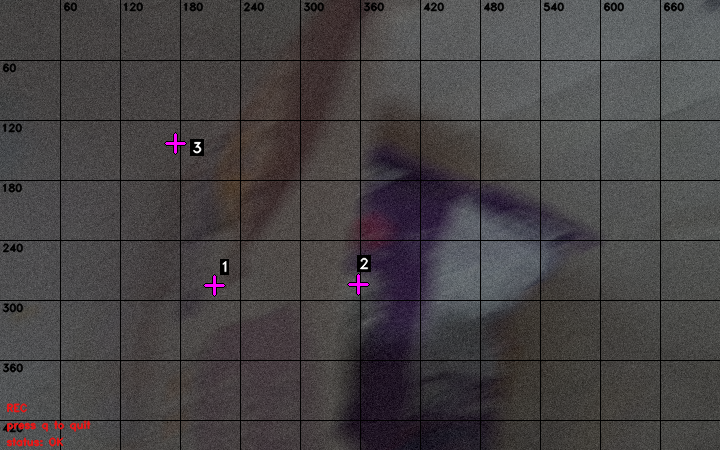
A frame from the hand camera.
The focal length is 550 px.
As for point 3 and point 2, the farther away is point 3.
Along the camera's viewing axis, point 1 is 16.6 centimeters out.
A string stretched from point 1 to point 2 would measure 4.5 centimeters.
